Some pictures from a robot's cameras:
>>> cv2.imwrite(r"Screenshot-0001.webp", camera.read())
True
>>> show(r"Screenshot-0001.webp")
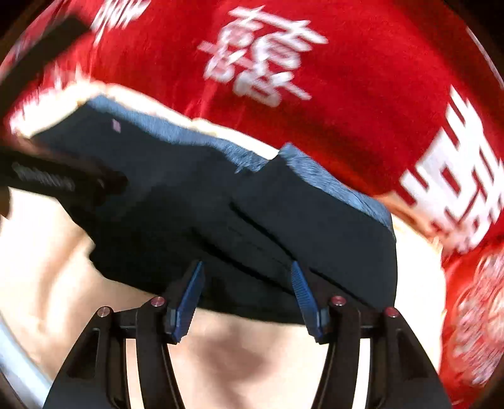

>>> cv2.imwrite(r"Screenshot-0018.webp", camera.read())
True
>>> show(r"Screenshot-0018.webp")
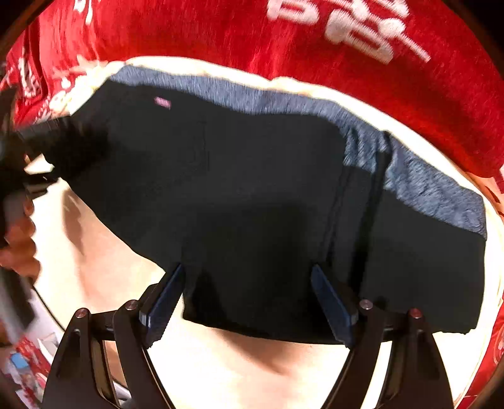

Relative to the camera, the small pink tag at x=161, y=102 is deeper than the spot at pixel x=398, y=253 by 5.5 cm.
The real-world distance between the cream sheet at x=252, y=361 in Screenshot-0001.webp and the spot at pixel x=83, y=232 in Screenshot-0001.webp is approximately 22.7 cm.
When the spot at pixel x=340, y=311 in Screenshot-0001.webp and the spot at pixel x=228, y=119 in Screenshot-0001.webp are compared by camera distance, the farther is the spot at pixel x=228, y=119 in Screenshot-0001.webp.
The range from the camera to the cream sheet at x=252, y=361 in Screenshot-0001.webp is 14.3 cm.
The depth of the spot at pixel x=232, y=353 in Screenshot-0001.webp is 14.6 cm.
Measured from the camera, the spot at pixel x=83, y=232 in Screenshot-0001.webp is 16.1 cm away.
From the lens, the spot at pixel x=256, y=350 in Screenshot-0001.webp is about 15.0 cm away.
